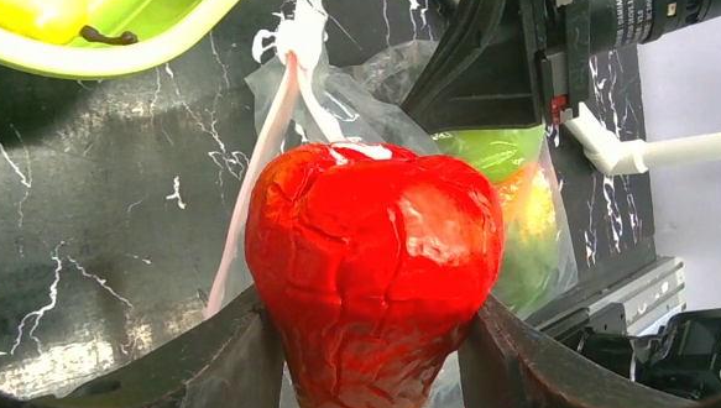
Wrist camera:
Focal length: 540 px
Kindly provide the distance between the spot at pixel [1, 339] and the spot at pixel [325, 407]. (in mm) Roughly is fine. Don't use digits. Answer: one hundred sixty-three millimetres
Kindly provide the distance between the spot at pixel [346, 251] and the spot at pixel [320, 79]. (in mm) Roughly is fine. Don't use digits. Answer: two hundred thirty-eight millimetres
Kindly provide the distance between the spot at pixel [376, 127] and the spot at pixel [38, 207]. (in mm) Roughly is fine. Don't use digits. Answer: one hundred eighty-seven millimetres
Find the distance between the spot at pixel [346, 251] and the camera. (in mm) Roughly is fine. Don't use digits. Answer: one hundred three millimetres
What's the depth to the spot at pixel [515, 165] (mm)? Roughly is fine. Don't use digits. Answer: three hundred forty-five millimetres
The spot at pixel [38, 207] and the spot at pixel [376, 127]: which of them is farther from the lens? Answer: the spot at pixel [376, 127]
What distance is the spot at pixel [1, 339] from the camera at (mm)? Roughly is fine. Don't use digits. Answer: two hundred sixteen millimetres
